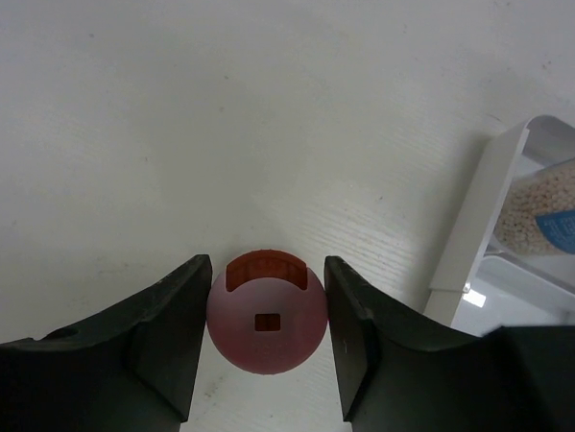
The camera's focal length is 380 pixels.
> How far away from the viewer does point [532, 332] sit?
0.034 metres
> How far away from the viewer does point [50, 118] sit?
0.248 metres
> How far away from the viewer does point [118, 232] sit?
0.242 metres
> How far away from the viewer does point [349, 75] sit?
0.281 metres
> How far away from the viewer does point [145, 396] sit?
0.077 metres
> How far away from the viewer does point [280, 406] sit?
0.238 metres
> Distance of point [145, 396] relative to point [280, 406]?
0.184 metres
